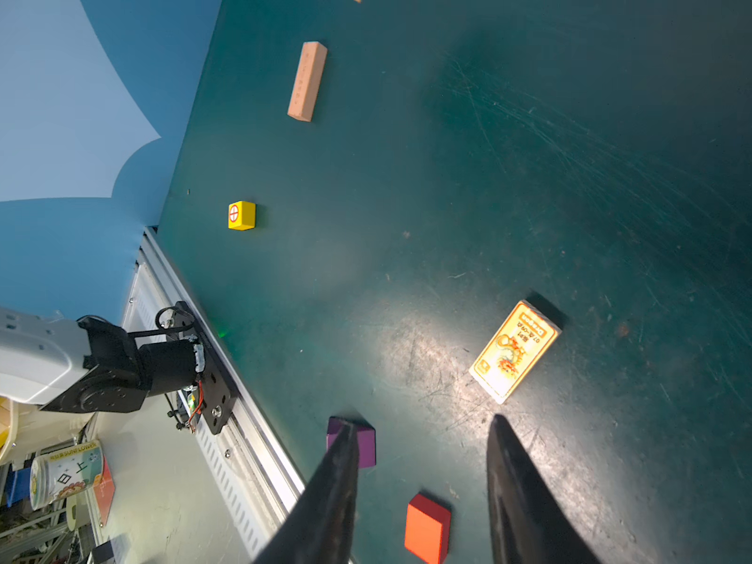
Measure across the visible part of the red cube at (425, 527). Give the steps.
Actual span ≈ 3.4 cm
Edge pixels: (405, 526), (449, 529)
Span in the image = √((449 − 405)² + (529 − 526)²) = 44 px
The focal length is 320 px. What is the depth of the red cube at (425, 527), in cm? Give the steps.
Distance from the camera = focal length × actual span / span in the image = 320 × 3.4 / 44 = 24.7 cm
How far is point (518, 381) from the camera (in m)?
0.203
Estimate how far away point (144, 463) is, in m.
0.541
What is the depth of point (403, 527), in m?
0.258
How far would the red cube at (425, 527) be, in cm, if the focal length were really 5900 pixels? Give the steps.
Distance from the camera = focal length × actual span / span in the image = 5900 × 3.4 / 44 = 455.9 cm
